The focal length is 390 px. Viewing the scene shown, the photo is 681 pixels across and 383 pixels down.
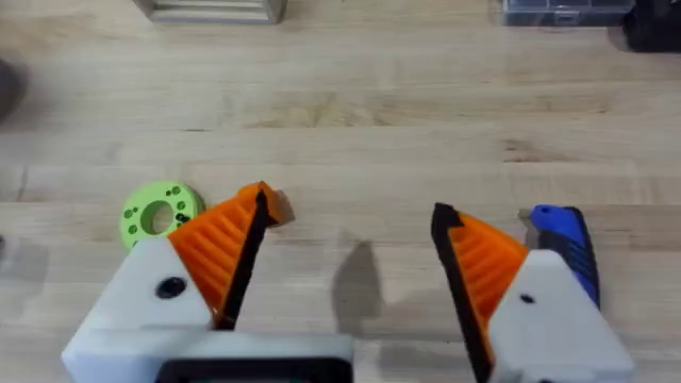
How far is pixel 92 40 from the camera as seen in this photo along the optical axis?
53.0cm

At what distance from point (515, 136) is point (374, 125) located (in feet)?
0.500

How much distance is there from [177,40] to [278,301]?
0.364 metres

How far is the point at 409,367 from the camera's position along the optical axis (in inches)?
14.30

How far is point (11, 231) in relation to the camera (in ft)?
1.501

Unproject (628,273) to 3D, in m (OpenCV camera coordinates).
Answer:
(0.265, 0.083, 0.364)

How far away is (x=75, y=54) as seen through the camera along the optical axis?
1.728ft

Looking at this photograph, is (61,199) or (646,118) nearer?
(646,118)

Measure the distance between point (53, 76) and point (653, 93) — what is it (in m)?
0.727

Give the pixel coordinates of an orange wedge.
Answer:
(273, 205)

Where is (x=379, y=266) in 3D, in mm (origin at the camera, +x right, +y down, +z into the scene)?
(34, 82, 394)

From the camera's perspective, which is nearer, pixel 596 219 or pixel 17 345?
pixel 596 219

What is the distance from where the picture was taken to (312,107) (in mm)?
456

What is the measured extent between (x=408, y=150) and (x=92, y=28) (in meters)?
0.470

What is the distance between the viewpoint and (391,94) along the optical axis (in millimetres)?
449

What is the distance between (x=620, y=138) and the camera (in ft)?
1.318

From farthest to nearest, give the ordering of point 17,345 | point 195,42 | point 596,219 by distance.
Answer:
point 195,42
point 17,345
point 596,219

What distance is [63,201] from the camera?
461 mm
